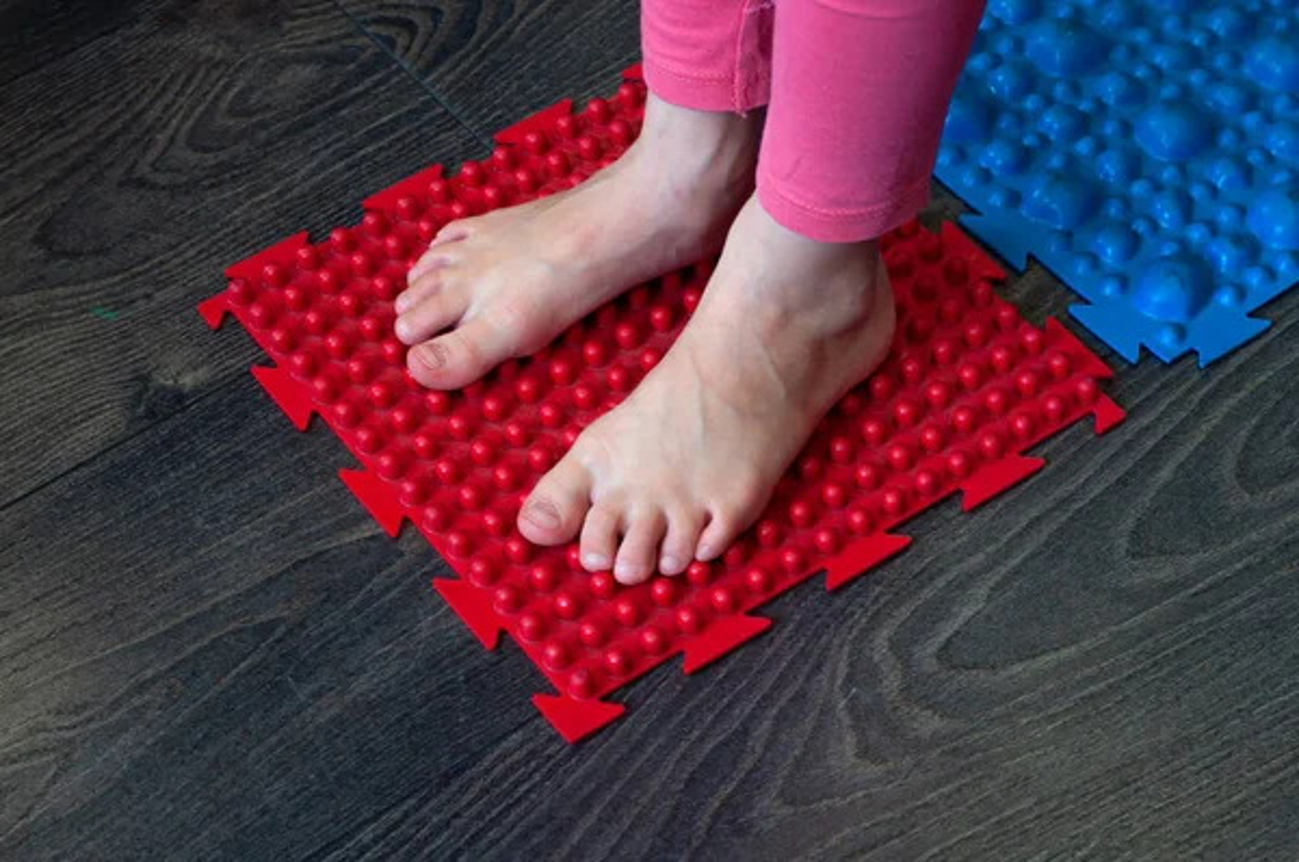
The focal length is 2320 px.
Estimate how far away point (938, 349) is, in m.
0.905
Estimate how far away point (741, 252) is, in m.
0.836
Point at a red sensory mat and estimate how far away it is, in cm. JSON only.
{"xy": [589, 369], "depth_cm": 90.8}
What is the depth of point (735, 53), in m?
0.832
